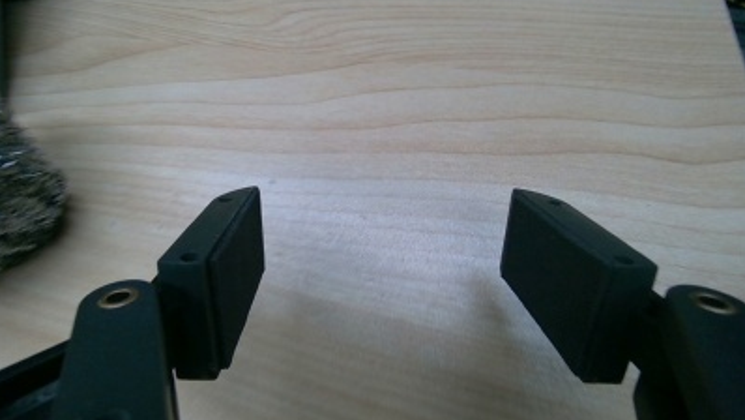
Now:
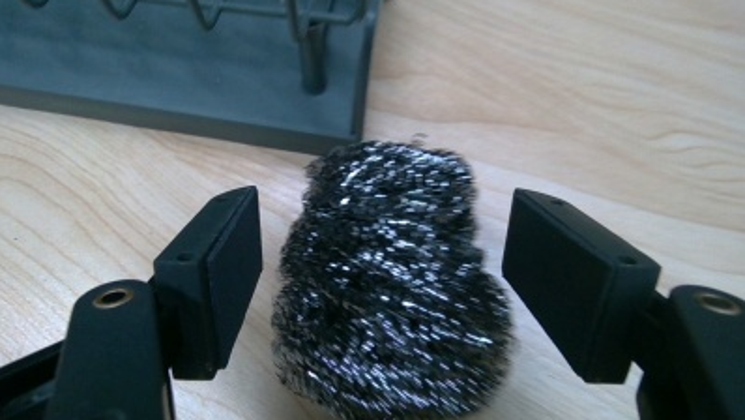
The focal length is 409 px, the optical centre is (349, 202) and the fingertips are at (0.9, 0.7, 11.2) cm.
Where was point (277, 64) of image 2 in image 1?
out of view
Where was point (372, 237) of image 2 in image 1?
out of view
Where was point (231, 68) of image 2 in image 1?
out of view
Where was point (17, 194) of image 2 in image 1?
out of view
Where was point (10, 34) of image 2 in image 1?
out of view
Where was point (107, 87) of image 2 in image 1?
out of view
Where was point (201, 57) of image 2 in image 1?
out of view
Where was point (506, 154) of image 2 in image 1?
[142, 74]
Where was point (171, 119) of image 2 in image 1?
out of view
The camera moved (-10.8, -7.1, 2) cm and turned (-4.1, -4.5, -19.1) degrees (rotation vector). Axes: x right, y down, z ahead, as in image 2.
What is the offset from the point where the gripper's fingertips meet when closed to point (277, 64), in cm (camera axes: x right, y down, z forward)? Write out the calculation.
Same point in image 1: out of view, so can't triangulate
Estimated depth ≈ 14.2 cm
Right of the camera = (x − centre x) × depth ÷ focal length = (277 − 349) × 14.2 ÷ 409 = -2.5 cm
Down from the camera = (y − centre y) × depth ÷ focal length = (64 − 202) × 14.2 ÷ 409 = -4.8 cm
Offset = (right, down, depth) − fingertips = (-2.5, -4.8, 14.2) − (0.9, 0.7, 11.2) = (-3.4, -5.5, 3.0) cm
Between the fingers? no
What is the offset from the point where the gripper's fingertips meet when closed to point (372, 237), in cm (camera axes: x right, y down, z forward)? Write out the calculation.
Same point in image 1: out of view, so can't triangulate
Estimated depth ≈ 9.1 cm
Right of the camera = (x − centre x) × depth ÷ focal length = (372 − 349) × 9.1 ÷ 409 = 0.5 cm
Down from the camera = (y − centre y) × depth ÷ focal length = (237 − 202) × 9.1 ÷ 409 = 0.8 cm
Offset = (right, down, depth) − fingertips = (0.5, 0.8, 9.1) − (0.9, 0.7, 11.2) = (-0.4, 0.1, -2.1) cm
Between the fingers? yes
